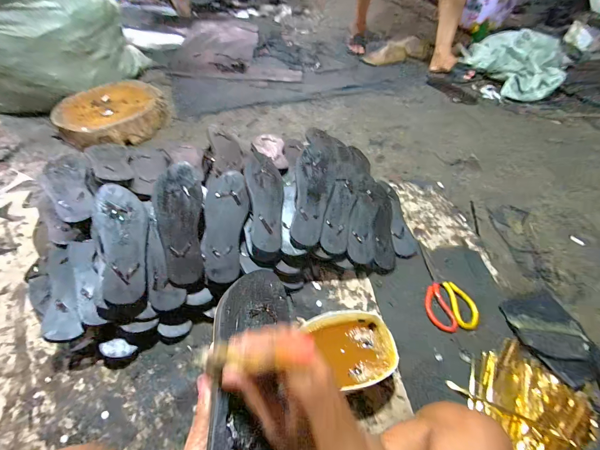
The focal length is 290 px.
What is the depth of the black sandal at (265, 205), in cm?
66.7
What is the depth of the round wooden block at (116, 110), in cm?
106.9
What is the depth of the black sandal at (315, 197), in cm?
68.6
